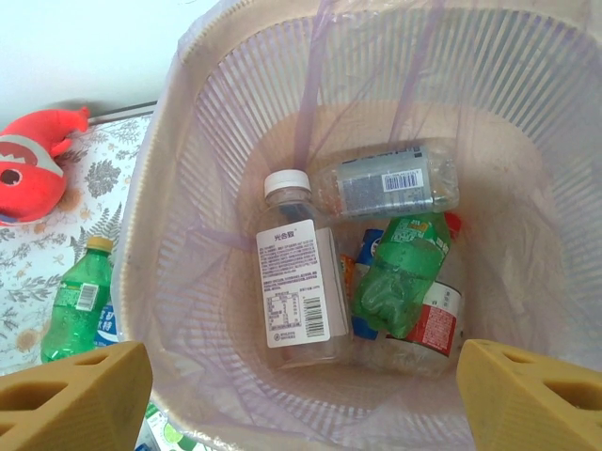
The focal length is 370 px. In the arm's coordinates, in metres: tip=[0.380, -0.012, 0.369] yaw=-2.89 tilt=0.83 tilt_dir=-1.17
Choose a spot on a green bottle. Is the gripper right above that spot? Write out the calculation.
Green bottle: pixel (400, 277)
Going straight down, the gripper lands at: (352, 363)
Error right in the image ~ 0.049 m
Error up in the image ~ 0.071 m
Image right, in the arm's axes = (cos(yaw), sin(yaw)) = (cos(-2.89), sin(-2.89)) = (-0.969, -0.249)
Image up, in the arm's axes = (-sin(yaw), cos(yaw)) = (0.249, -0.969)
Move = error right * image right + error up * image up = 0.049 * (-0.969, -0.249) + 0.071 * (0.249, -0.969) = (-0.030, -0.081) m
New position = tip + move = (0.380, -0.012) + (-0.030, -0.081) = (0.350, -0.093) m
Length of the move = sqrt((-0.030)**2 + (-0.081)**2) = 0.086 m
Lined up (within 0.02 m)? 0.086 >= 0.02, so no
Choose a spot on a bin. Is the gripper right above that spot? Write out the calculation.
Bin: pixel (216, 141)
Going straight down, the gripper lands at: (352, 363)
Error right in the image ~ -0.074 m
Error up in the image ~ 0.138 m
Image right, in the arm's axes = (cos(yaw), sin(yaw)) = (cos(-2.89), sin(-2.89)) = (-0.969, -0.249)
Image up, in the arm's axes = (-sin(yaw), cos(yaw)) = (0.249, -0.969)
Move = error right * image right + error up * image up = -0.074 * (-0.969, -0.249) + 0.138 * (0.249, -0.969) = (0.106, -0.115) m
New position = tip + move = (0.380, -0.012) + (0.106, -0.115) = (0.486, -0.127) m
Length of the move = sqrt(0.106**2 + (-0.115)**2) = 0.156 m
Lined up (within 0.02 m)? 0.156 >= 0.02, so no
